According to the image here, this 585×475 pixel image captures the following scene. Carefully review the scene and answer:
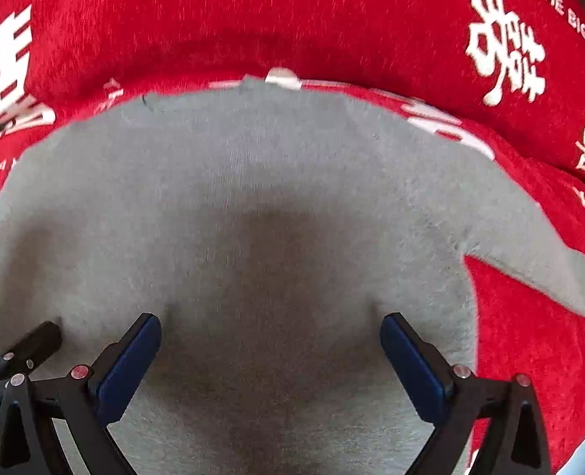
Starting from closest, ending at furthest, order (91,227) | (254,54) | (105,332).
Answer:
(105,332) < (91,227) < (254,54)

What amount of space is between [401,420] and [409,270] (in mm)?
82

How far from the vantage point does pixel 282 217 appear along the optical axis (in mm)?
153

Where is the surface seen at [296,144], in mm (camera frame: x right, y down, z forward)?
(4, -72, 193)

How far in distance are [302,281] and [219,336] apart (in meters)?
0.05

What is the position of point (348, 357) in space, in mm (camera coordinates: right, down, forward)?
(27, 57, 114)

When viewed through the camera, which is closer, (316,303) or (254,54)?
(316,303)

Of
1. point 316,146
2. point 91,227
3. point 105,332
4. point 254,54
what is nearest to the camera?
point 105,332

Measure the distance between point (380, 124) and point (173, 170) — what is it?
18.8 centimetres

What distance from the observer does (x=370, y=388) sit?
106 millimetres

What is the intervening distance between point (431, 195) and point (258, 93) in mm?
191

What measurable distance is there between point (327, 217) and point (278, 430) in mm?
119

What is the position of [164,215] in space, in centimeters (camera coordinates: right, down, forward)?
(-8.0, -1.4, 15.0)

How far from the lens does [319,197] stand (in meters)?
0.16

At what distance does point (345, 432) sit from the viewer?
0.10 metres

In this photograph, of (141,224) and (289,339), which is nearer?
(289,339)

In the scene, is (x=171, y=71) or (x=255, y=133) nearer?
(x=255, y=133)

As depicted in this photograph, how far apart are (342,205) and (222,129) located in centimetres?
12.2

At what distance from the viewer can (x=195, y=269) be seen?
0.13 meters

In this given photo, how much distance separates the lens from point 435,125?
26.3 centimetres

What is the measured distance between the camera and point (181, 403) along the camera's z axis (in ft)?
0.32

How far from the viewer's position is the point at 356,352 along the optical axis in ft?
0.38

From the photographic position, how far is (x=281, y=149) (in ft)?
0.62
